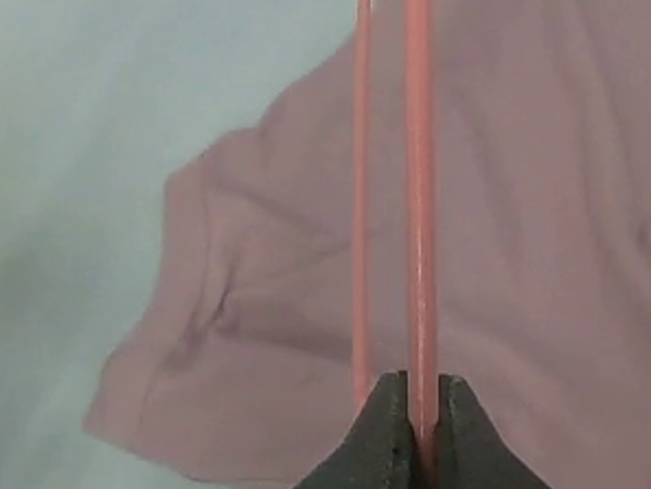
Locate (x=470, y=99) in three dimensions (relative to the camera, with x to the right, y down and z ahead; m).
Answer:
(0.087, -0.086, 0.510)

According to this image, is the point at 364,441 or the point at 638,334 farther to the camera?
the point at 638,334

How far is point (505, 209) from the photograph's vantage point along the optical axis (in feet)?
1.557

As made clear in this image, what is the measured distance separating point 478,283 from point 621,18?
0.206m

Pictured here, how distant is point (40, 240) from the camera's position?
1.631 ft

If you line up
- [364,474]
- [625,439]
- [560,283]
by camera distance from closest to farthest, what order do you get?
[364,474], [625,439], [560,283]

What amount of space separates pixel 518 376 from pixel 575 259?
7.5cm

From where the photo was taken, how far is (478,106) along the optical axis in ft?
1.663

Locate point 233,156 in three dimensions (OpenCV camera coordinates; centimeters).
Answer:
(-5.1, -5.0, 50.7)

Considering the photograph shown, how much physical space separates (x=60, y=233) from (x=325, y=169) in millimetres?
151

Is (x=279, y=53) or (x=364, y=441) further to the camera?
(x=279, y=53)

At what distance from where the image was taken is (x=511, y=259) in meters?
0.461

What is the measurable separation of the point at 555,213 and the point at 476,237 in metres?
0.047

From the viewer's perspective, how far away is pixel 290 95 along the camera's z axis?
0.523 metres

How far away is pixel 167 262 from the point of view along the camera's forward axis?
47.8 cm

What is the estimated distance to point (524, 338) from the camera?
439 mm

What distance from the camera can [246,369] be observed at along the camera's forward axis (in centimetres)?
42.2

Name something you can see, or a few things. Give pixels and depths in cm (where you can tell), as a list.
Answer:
- pink wire hanger [419, 88]
- desk [9, 23]: 56.9 cm
